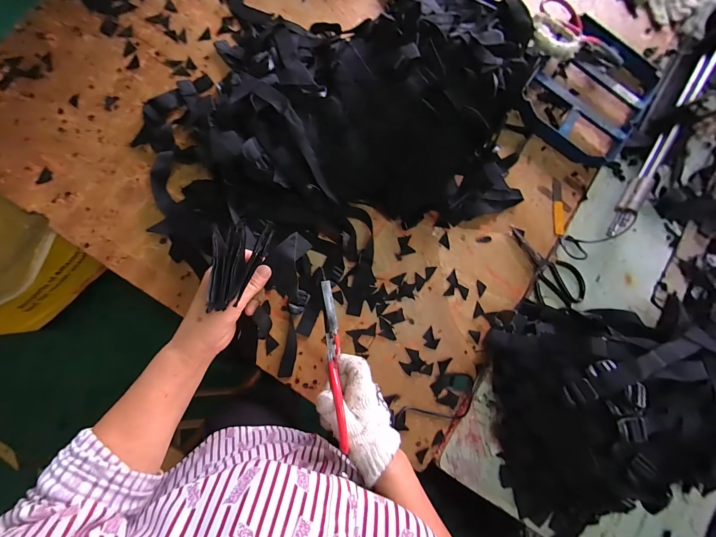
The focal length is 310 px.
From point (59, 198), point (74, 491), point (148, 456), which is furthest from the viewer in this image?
point (59, 198)

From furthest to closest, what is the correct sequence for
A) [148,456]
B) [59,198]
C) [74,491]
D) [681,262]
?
[681,262]
[59,198]
[148,456]
[74,491]

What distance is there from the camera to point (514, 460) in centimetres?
52.6

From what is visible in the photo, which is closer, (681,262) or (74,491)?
(74,491)

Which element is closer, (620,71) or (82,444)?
(82,444)

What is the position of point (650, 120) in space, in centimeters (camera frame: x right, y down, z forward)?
(56.1, -28.4, 59.7)

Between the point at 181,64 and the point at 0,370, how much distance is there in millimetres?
1340

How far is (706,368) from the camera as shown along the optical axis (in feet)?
1.47

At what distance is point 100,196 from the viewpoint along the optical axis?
1.685 feet

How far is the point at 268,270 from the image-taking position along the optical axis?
0.36 metres

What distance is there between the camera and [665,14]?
63.6cm

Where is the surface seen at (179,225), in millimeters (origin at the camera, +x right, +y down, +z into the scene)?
(-294, -71, 512)

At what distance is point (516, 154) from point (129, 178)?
2.251 ft

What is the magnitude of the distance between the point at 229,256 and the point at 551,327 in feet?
1.62

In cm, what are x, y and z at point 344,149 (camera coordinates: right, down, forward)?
(-2.1, -18.7, 49.0)

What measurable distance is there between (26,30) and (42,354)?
1171 millimetres

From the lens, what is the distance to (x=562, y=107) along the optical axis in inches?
23.60

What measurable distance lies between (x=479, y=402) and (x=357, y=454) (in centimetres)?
29.6

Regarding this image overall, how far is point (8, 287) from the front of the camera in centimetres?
74.3

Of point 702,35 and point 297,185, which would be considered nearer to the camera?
point 297,185

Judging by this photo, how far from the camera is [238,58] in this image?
21.32 inches

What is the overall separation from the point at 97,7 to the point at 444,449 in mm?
976

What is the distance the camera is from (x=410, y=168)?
0.49 meters
